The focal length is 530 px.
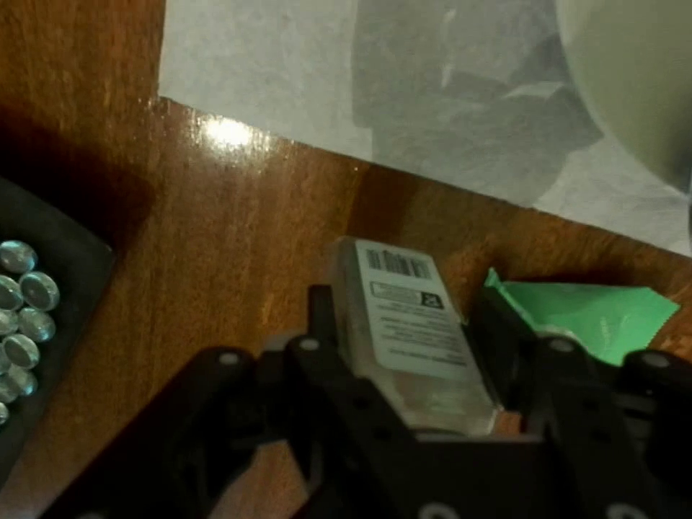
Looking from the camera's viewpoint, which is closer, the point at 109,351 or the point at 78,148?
the point at 78,148

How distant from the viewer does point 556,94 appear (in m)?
0.207

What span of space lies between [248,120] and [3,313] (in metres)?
0.150

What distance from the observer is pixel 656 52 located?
18.5 cm

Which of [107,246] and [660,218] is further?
[660,218]

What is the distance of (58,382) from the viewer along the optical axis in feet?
0.879

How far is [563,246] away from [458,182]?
2.24 inches

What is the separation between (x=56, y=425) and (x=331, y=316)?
263 mm

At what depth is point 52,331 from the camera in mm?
246

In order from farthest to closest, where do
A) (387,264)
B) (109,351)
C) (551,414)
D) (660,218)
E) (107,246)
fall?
(109,351)
(660,218)
(107,246)
(387,264)
(551,414)

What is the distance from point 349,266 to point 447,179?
72 millimetres

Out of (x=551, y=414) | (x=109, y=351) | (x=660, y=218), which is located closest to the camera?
(x=551, y=414)

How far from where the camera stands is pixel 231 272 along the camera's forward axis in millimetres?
254

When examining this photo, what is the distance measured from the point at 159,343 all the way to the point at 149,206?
0.271ft

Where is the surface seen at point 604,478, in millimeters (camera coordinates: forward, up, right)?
(79, -31, 37)

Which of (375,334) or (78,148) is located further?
(78,148)

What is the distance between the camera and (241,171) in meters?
0.227

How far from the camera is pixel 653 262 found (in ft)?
0.801

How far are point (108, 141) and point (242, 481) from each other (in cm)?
22.5

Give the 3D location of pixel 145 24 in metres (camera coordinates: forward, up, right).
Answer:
(0.197, 0.090, -0.077)

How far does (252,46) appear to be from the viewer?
0.199 meters

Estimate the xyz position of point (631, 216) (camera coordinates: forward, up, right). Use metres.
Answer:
(0.232, 0.018, 0.119)

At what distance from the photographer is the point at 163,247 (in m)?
0.248
